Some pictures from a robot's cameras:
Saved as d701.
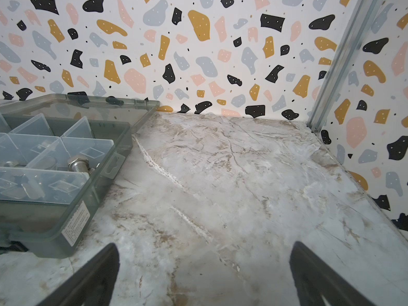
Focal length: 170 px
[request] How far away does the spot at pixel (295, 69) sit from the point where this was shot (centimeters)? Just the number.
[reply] 43
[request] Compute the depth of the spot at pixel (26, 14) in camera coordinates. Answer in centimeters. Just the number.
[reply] 39
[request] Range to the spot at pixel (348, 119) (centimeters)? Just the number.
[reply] 40
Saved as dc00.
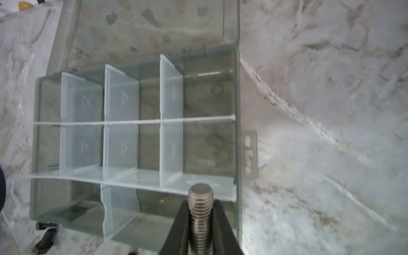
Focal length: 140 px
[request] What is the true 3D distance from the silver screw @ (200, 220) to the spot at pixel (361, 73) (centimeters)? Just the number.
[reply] 20
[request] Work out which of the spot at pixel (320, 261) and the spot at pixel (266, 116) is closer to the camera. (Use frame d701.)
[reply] spot at pixel (320, 261)
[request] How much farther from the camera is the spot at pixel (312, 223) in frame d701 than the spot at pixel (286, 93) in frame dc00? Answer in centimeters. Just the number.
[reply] 6
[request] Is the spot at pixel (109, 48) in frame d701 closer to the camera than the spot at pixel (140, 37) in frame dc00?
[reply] no
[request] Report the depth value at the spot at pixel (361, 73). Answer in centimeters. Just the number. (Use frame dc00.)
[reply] 15
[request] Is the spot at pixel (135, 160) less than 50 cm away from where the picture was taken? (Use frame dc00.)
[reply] yes
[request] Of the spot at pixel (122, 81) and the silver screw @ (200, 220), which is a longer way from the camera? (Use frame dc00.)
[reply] spot at pixel (122, 81)
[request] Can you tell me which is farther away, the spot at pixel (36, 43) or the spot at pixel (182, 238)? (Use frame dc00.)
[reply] spot at pixel (36, 43)
